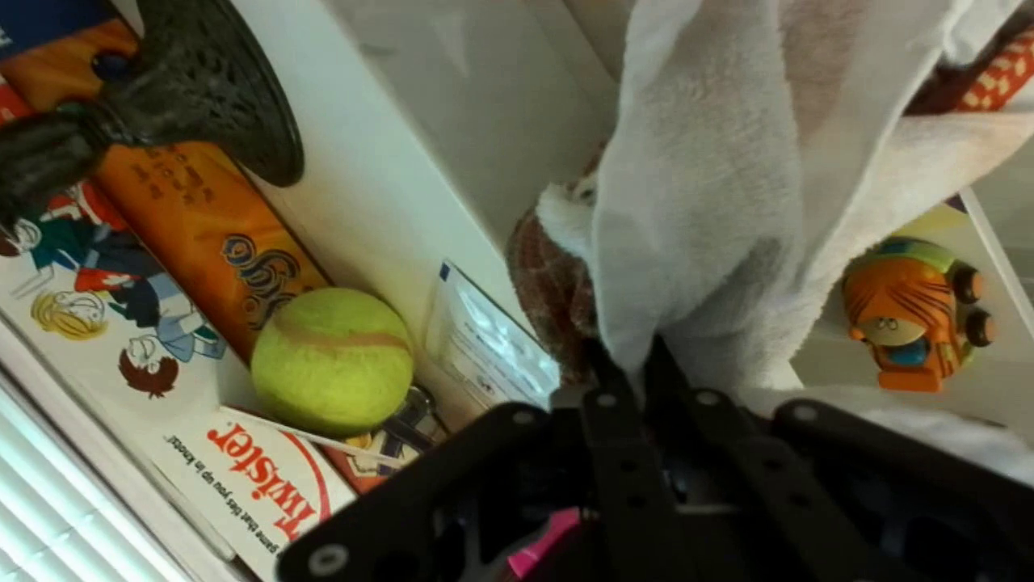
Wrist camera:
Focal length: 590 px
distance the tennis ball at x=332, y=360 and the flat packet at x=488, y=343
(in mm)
Straight line: 60 millimeters.
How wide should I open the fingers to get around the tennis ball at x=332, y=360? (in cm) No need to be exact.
Probably around 6 centimeters.
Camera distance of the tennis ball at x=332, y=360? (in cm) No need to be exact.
About 22 centimeters.
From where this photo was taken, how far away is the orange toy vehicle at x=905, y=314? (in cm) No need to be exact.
Looks like 46 centimeters.
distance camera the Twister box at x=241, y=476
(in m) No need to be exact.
It's roughly 0.25 meters from the lens.
